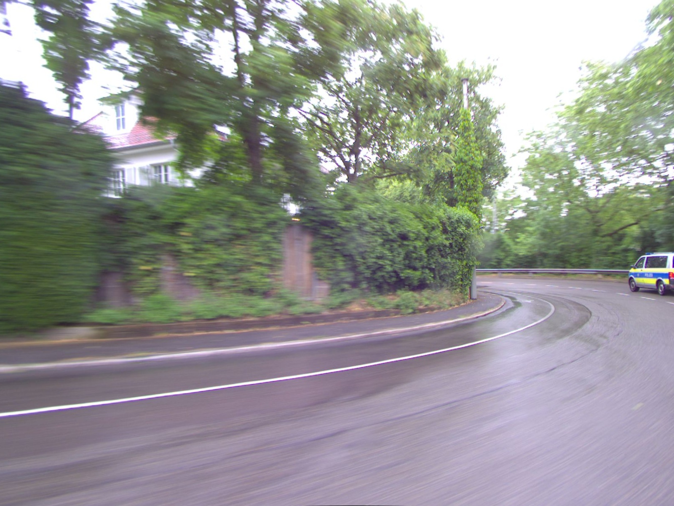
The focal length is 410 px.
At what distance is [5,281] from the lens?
6.94 m

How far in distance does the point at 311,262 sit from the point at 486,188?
571 inches

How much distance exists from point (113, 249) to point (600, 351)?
9.64m

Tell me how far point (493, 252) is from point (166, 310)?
143 feet

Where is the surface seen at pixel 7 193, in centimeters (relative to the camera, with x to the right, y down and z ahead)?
(-522, -90, 687)

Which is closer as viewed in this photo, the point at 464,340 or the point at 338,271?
the point at 338,271

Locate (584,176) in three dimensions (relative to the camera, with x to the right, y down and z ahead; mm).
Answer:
(20509, -6112, 33435)

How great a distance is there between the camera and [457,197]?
19.0m

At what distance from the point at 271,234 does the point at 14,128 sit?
193 inches

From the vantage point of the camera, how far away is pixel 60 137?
710cm

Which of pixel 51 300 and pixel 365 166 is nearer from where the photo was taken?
pixel 51 300

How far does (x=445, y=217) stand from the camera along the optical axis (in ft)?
52.5

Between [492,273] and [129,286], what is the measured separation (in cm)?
3992

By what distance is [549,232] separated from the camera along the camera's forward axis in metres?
39.7

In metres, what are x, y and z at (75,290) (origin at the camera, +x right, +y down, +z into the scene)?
(-4.54, 0.63, 7.46)

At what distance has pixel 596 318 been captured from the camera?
1150 cm

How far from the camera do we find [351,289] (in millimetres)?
11403

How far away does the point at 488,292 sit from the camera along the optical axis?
2185 centimetres

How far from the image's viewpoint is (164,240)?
29.3 ft

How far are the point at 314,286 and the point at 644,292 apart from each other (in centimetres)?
1710

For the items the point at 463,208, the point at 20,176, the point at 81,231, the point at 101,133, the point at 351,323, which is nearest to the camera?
the point at 20,176

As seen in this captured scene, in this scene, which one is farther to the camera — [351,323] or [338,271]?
[338,271]

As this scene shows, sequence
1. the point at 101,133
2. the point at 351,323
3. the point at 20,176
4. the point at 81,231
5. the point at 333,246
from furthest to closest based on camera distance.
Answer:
the point at 333,246 → the point at 351,323 → the point at 101,133 → the point at 81,231 → the point at 20,176
